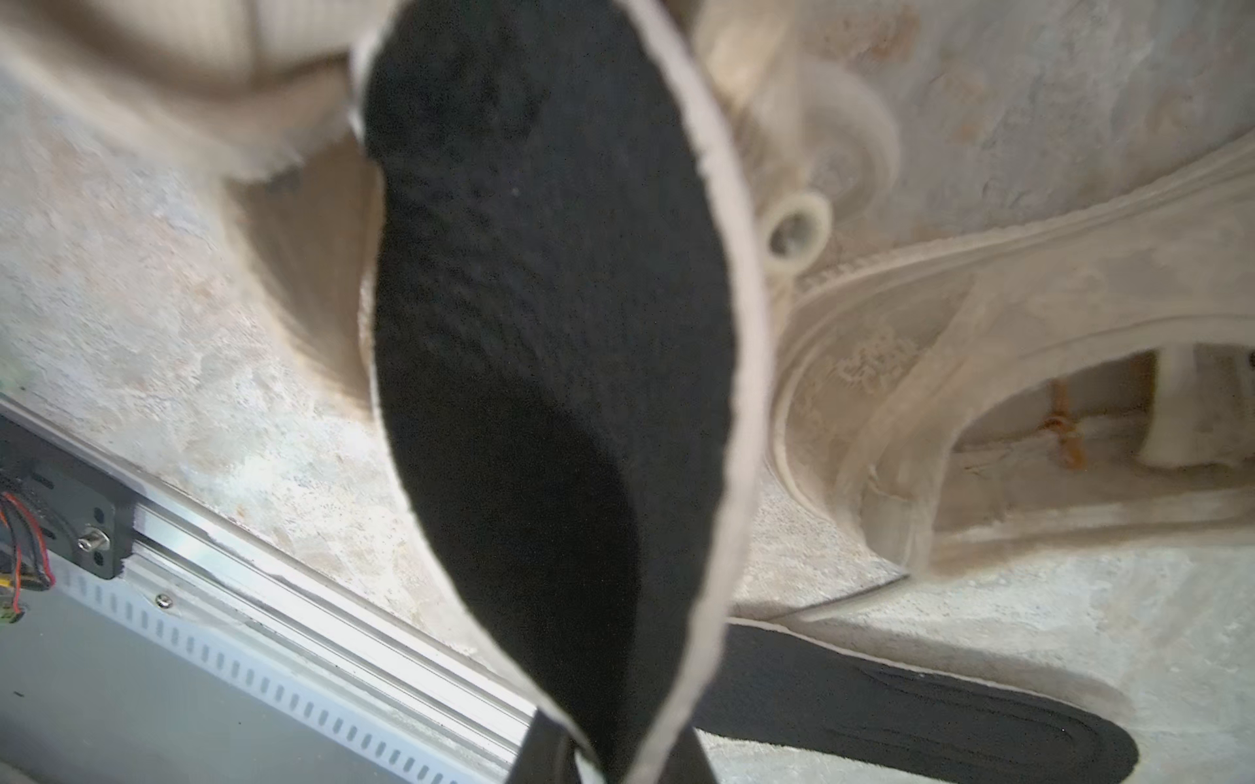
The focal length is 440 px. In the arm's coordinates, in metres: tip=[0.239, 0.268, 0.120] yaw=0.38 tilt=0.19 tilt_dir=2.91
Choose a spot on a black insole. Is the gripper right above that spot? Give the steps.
Black insole: at (799, 695)
Spot straight below the gripper: (650, 449)
Offset right in the picture ≈ 0.082 m
Offset up in the picture ≈ -0.121 m
Picture right, in the arm's axes = (cos(yaw), sin(yaw)) = (cos(0.38), sin(0.38)) = (0.929, 0.371)
Picture up, in the arm's axes = (-sin(yaw), cos(yaw)) = (-0.371, 0.929)
Move = offset right × picture right + offset up × picture up = 0.082 × (0.929, 0.371) + (-0.121) × (-0.371, 0.929) = (0.121, -0.082) m
New position = tip + move = (0.239, 0.268) + (0.121, -0.082) = (0.360, 0.186) m
Length of the move = √(0.121² + (-0.082)²) = 0.146 m
Lined up (within 0.02 m)? 0.146 ≥ 0.02, so no
